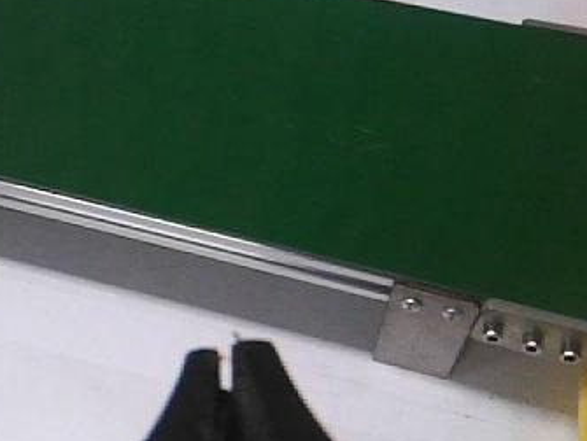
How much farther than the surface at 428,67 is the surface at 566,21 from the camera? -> 116 millimetres
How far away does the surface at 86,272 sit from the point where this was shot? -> 412 millimetres
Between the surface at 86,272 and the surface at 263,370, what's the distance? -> 322 millimetres
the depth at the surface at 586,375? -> 365 millimetres
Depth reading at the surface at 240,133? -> 372 millimetres
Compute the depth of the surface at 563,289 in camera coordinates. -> 339 millimetres
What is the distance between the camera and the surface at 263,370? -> 105 millimetres
